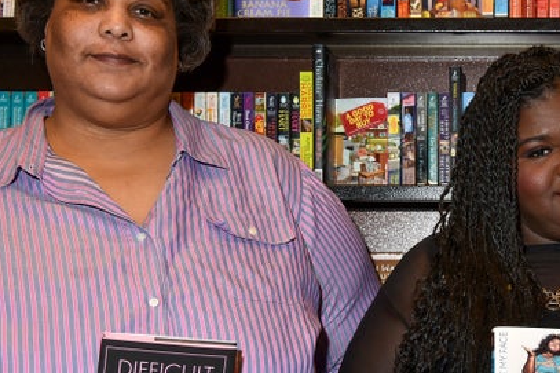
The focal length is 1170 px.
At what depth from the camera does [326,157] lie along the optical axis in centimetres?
291

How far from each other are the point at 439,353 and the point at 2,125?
1.60 m

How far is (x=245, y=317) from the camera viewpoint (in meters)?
1.76

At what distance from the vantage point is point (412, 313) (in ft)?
6.37

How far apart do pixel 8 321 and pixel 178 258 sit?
0.86 ft

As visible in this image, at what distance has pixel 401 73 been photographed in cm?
318

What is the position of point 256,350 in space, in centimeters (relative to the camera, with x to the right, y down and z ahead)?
(-3, 24, 175)

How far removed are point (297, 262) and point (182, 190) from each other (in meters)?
0.22

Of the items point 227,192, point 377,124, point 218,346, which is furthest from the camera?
point 377,124

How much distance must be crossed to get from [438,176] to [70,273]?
138 centimetres

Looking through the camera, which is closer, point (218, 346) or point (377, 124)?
point (218, 346)

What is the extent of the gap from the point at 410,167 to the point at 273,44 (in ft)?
1.63

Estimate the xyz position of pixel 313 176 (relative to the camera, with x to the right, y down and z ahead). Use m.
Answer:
(0.06, -0.02, 2.01)

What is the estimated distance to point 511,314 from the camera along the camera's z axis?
1847 millimetres

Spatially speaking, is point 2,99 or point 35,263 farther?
point 2,99

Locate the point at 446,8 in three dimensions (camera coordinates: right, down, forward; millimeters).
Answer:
(418, -446, 2911)

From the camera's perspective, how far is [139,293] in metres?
1.72

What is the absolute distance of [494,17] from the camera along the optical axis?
2812 mm

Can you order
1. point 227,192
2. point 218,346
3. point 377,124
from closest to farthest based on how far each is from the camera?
point 218,346 → point 227,192 → point 377,124

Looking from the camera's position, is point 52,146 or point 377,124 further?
point 377,124

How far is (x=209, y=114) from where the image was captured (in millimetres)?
3010

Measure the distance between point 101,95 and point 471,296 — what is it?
68 centimetres

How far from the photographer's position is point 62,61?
6.11 ft
